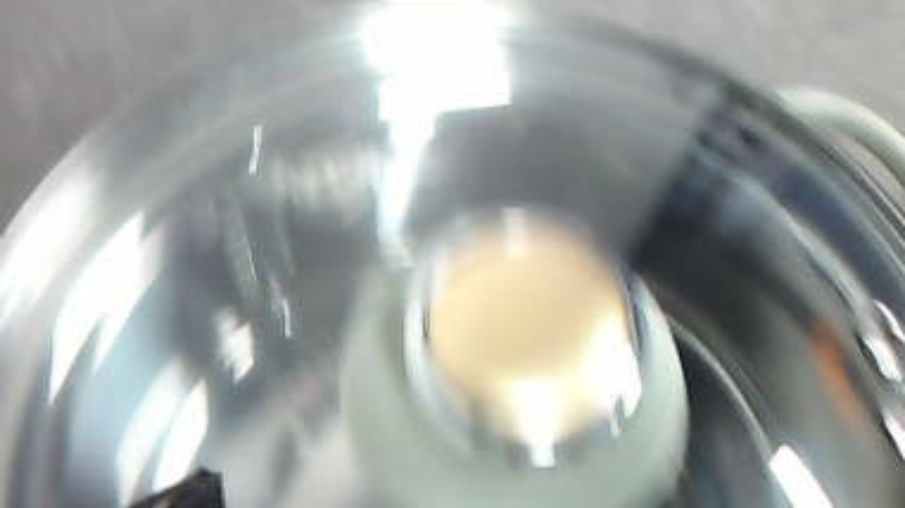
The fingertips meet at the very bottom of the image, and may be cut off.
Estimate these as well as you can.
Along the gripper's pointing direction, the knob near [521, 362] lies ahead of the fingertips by 69 millimeters.
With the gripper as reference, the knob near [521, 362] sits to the left.
